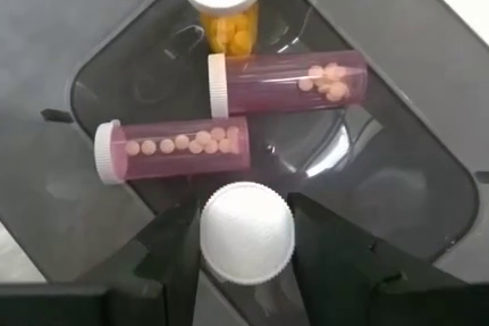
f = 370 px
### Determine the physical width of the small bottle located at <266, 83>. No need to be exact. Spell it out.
Two centimetres.

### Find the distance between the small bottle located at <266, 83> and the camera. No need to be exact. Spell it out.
Fifteen centimetres.

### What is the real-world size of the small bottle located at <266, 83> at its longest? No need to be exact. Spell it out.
Six centimetres.

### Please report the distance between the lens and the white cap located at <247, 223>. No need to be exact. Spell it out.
Ten centimetres.

